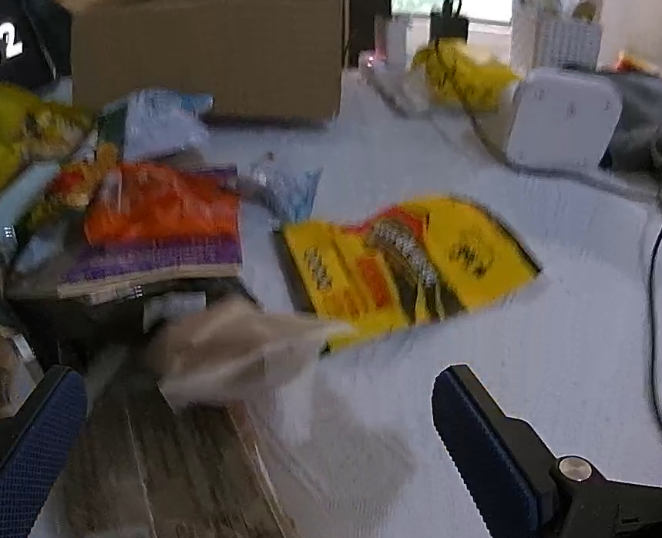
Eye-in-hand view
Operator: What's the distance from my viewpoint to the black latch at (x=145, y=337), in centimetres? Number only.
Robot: Not visible
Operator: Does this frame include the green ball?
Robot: No
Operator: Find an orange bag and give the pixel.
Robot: (x=158, y=218)
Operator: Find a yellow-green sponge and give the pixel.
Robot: Not visible
